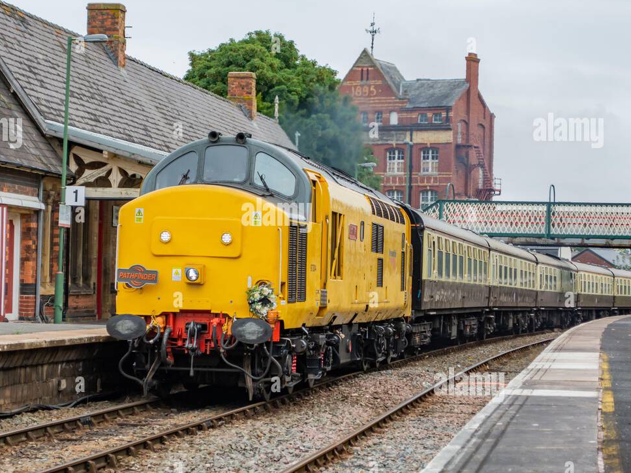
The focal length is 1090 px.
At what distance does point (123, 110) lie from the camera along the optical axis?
98.7 ft

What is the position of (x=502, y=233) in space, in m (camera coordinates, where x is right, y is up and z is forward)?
(9.62, 0.13, 56.54)

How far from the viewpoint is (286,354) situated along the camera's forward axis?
46.6ft

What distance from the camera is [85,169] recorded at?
25851 mm

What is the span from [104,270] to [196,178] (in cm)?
1432

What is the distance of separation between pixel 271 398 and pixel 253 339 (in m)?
2.28

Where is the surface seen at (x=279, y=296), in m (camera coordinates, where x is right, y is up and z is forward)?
(-0.45, -0.75, 13.57)

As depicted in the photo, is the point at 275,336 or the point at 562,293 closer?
the point at 275,336

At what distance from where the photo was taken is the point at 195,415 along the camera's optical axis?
1397 centimetres

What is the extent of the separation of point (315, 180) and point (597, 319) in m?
46.8

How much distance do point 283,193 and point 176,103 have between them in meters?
21.8

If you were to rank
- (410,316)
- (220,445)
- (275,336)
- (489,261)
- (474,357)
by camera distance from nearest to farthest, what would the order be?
(220,445) → (275,336) → (410,316) → (474,357) → (489,261)

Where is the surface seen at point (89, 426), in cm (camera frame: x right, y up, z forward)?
(-267, -224, 1276)

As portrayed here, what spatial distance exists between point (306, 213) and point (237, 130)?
25654mm

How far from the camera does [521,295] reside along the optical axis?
39335 mm

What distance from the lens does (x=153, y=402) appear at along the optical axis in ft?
48.6

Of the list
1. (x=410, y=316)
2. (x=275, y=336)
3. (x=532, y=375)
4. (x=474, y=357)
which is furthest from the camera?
(x=474, y=357)

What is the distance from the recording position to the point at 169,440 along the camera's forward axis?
1174cm

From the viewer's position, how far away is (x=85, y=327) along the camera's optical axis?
1988cm

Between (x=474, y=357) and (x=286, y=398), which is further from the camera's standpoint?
(x=474, y=357)

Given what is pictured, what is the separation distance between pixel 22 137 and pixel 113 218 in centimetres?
462

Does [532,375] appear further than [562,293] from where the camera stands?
No

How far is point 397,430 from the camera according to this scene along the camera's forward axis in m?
13.2
